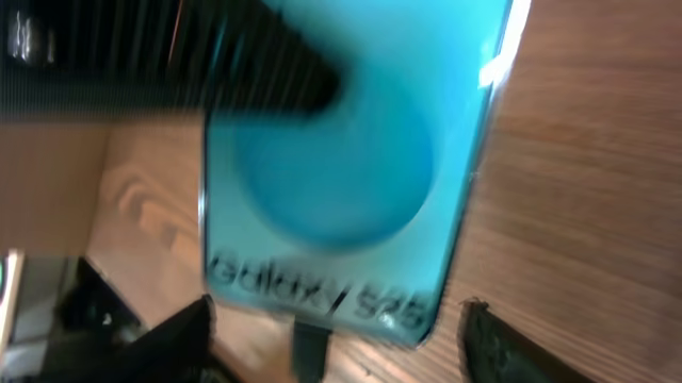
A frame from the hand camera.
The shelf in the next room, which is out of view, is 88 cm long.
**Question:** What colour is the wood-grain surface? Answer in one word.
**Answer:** Brown

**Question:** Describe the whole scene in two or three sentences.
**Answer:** A light blue, rounded-corner object with a darker blue circle and the words "Galaxy S25" is seen close up above a brown wood-grain surface. Dark gripper parts reach in from the upper left and along the bottom edge. The picture is rather blurry, and some unclear items sit at the lower left.

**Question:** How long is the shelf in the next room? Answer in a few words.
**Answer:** 88 cm long

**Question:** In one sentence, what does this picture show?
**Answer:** It shows a close-up of a light blue object printed with "Galaxy S25", with dark gripper parts around it and a wood-grain surface behind.

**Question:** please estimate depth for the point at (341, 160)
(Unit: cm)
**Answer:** Estimated at 8.4 cm.

